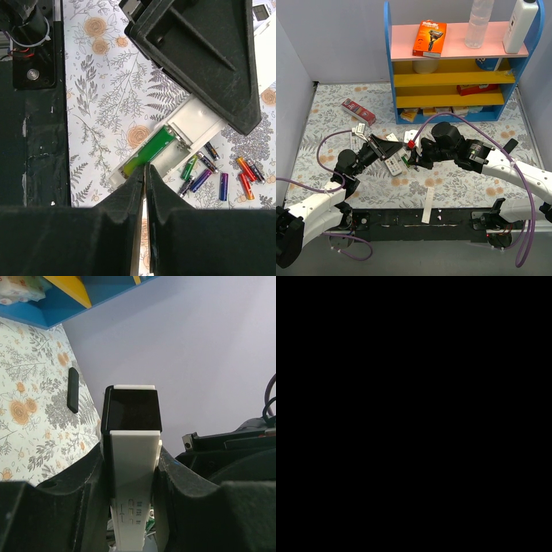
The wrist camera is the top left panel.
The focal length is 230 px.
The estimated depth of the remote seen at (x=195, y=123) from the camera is 14 cm.
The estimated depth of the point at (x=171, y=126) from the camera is 14 cm.
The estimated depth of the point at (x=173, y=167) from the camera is 14 cm.
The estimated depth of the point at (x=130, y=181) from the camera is 11 cm.
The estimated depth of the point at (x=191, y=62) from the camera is 13 cm.
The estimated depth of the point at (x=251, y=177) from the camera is 35 cm.
